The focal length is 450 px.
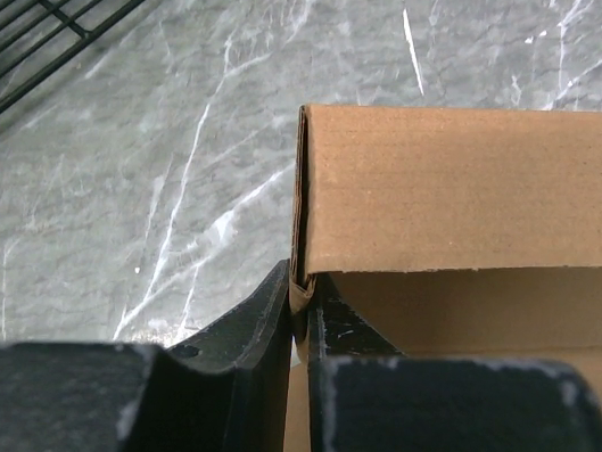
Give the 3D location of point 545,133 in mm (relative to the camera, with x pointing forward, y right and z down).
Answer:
(106, 60, -23)

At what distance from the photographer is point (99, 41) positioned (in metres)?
0.276

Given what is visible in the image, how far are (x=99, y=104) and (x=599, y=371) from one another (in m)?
0.288

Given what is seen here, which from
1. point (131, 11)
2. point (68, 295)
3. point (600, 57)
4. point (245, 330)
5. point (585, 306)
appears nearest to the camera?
point (245, 330)

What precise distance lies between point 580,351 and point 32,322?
0.833 ft

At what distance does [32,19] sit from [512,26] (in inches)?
11.64

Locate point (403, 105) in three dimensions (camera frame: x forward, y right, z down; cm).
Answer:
(24.5, 5.7, -6.7)

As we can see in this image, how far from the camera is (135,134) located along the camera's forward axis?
0.251 metres

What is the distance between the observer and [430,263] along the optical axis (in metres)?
0.093

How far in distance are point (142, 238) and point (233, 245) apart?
1.86 inches

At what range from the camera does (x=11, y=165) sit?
25.0 centimetres

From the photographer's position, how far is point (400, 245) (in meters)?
0.095

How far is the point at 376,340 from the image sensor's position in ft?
0.273

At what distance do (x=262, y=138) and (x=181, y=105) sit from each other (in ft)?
0.172

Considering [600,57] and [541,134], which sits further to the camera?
[600,57]

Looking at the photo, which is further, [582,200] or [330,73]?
[330,73]

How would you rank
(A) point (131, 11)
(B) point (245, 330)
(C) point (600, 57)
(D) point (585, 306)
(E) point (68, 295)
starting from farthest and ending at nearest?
1. (A) point (131, 11)
2. (C) point (600, 57)
3. (E) point (68, 295)
4. (D) point (585, 306)
5. (B) point (245, 330)

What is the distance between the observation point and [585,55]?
24.7 cm

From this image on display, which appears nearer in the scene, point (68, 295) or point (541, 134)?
point (541, 134)

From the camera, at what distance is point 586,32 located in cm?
25.2

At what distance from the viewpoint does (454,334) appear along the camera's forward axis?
186 millimetres

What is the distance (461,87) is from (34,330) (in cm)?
25.4

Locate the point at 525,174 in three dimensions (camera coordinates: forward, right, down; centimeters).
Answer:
(10.1, 5.2, -1.2)
